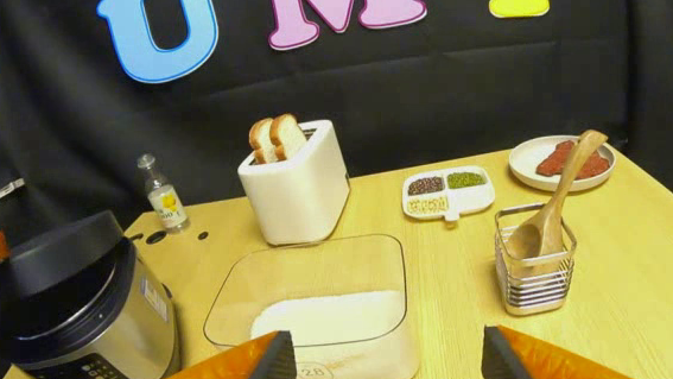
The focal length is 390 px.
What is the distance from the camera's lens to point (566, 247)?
13.93 inches

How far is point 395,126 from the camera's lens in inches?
35.34

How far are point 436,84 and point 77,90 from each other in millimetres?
996

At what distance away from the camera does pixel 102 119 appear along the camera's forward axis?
908mm

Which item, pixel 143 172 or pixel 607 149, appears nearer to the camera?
pixel 607 149

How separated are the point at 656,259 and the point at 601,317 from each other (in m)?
0.14

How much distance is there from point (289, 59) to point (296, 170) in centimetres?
39.8

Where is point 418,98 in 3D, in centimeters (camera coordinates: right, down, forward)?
(19.2, -24.6, 86.3)

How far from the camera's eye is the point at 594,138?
32.9 cm

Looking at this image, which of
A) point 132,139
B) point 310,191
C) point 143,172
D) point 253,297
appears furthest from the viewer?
point 132,139

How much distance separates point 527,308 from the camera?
36.6 centimetres

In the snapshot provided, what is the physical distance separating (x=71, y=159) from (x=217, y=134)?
1.761ft

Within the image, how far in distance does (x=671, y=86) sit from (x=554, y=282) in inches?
32.34

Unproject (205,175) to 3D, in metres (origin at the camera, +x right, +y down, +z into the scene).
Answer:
(-0.350, -0.039, 0.973)

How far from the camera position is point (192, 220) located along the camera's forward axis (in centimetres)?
85.1

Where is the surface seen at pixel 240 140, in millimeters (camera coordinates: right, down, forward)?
(-244, -135, 928)

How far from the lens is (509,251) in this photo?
1.317ft

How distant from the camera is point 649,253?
1.203 feet

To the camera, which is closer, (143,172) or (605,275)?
(605,275)

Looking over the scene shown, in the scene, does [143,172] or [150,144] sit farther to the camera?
[150,144]

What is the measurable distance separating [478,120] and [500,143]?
3.71 inches

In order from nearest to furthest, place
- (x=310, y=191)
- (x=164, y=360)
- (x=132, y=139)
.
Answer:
(x=164, y=360) < (x=310, y=191) < (x=132, y=139)

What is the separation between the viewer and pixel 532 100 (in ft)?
2.79
